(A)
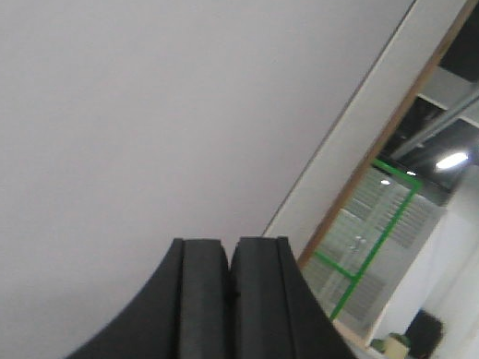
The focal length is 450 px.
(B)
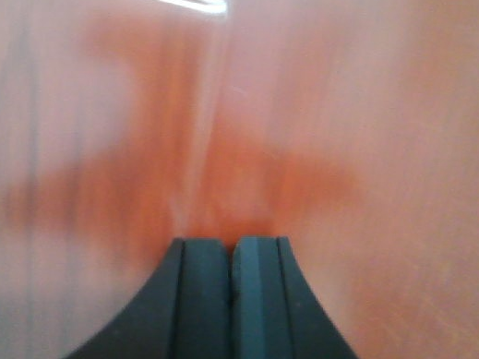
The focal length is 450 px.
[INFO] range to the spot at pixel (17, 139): 11.6 cm
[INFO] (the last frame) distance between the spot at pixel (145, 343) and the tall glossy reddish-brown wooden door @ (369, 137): 8.1 cm
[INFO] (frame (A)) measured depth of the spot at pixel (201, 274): 9.4 cm
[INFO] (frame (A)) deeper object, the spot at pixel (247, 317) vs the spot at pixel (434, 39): the spot at pixel (434, 39)
